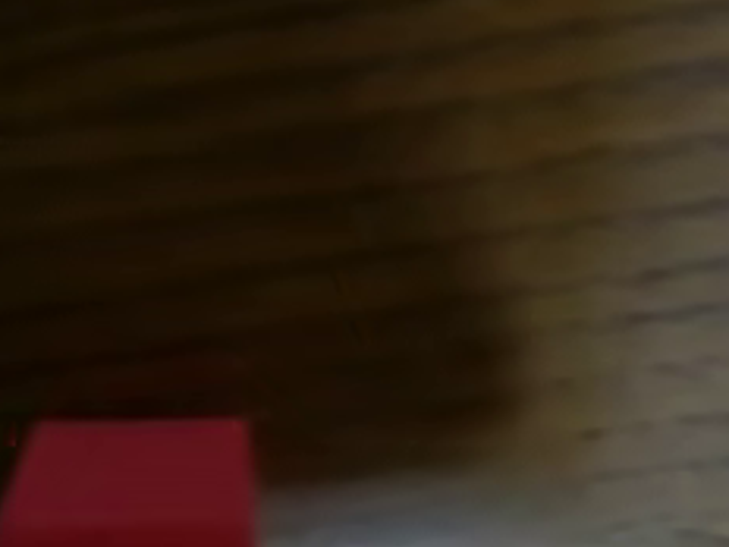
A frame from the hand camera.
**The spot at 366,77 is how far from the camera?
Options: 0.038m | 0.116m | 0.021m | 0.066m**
0.116m

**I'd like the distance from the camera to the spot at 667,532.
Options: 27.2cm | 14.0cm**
14.0cm

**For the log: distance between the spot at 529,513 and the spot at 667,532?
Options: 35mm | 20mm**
20mm

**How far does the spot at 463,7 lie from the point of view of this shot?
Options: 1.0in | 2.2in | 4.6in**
4.6in

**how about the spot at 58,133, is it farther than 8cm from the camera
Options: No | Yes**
Yes

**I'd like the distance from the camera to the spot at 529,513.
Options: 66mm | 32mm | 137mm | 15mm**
137mm

